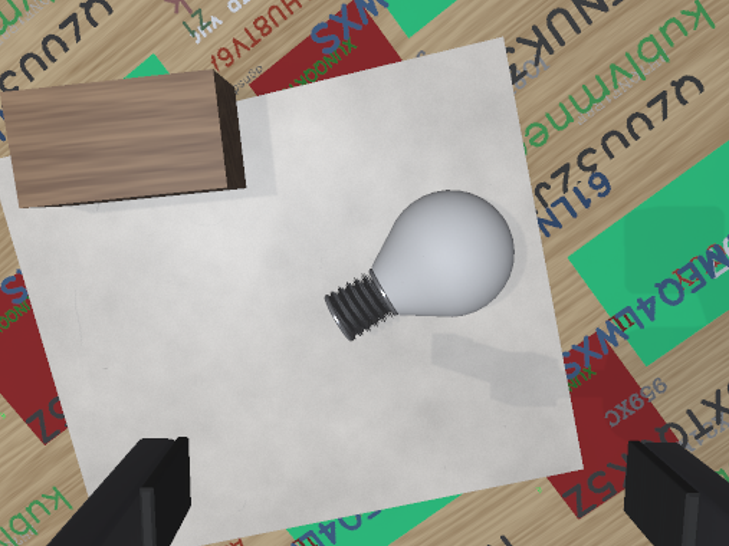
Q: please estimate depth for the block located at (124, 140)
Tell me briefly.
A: 283 millimetres or so.
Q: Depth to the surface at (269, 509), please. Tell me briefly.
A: It's 353 millimetres away.
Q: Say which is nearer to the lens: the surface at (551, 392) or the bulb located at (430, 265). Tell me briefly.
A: That's the bulb located at (430, 265).
